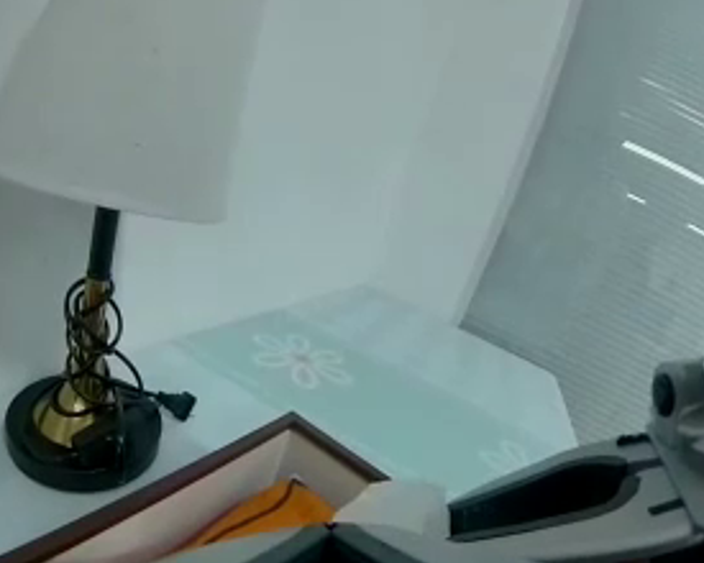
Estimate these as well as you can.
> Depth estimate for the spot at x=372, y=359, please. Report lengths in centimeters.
The camera is 64.5cm from the spot at x=372, y=359.
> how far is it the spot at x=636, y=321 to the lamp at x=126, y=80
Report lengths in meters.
I'd say 1.179m.
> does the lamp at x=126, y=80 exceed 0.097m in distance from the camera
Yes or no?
yes
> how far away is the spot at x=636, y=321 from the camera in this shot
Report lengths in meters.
0.923m from the camera.
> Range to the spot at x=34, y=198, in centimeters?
The spot at x=34, y=198 sits about 25.7cm away.
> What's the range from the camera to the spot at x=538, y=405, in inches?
The spot at x=538, y=405 sits about 28.3in away.
